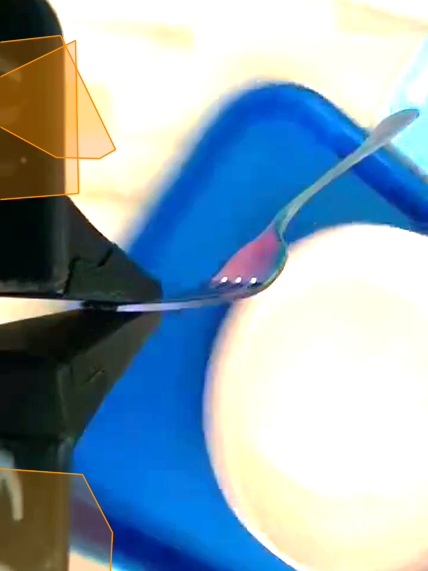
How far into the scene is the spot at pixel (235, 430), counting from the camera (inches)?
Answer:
10.4 in
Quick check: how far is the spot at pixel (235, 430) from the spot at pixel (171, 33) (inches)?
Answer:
11.3 in
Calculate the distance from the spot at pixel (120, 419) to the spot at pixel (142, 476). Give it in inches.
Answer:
1.7 in
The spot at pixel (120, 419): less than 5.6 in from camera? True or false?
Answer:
false
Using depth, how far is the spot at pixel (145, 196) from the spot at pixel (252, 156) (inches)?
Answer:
3.5 in
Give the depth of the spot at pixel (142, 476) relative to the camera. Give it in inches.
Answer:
10.7 in
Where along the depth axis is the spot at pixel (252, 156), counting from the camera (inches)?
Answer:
11.5 in
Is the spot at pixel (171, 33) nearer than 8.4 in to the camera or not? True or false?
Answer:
false
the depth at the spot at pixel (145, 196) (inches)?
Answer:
10.7 in
